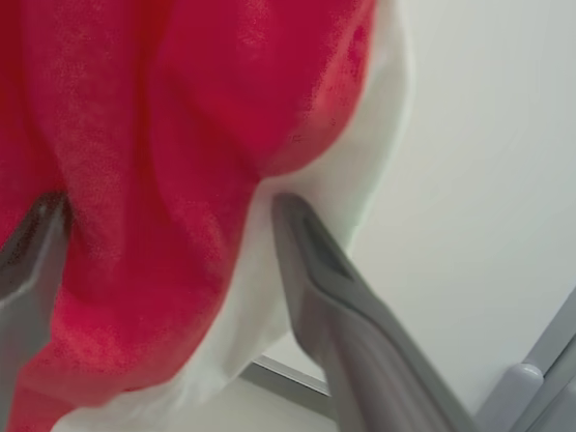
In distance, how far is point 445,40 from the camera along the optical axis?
0.580 metres

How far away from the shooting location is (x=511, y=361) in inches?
28.73

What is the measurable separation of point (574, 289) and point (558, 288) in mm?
16

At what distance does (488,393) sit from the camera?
75.3 cm

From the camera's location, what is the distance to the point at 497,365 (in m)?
0.735

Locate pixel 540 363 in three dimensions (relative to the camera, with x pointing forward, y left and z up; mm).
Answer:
(726, -308, -184)

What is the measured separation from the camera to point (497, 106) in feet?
1.982

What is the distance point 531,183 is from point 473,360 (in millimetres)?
247

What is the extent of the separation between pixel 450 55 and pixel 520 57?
65 mm

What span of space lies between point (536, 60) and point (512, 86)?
0.103ft

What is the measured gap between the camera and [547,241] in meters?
0.659

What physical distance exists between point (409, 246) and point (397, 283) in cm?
5.6

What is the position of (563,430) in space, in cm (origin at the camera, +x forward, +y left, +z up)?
(74.8, -34.6, -27.6)

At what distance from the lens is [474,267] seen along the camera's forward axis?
68.5 cm

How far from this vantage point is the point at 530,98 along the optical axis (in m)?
0.596

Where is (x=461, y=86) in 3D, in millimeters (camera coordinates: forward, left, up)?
(600, -181, 140)

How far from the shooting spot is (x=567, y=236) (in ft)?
2.142
